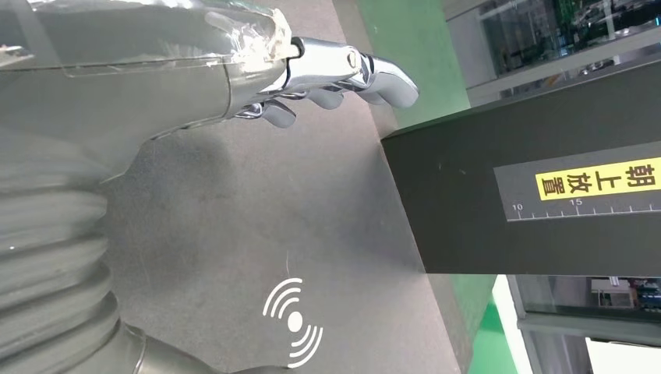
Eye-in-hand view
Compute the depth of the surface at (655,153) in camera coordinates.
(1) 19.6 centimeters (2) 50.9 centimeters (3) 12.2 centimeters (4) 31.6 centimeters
1
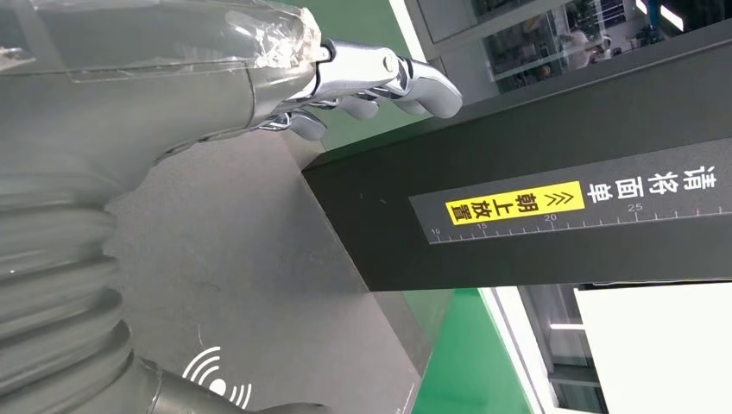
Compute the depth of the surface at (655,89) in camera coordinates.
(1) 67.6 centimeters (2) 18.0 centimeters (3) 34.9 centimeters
2
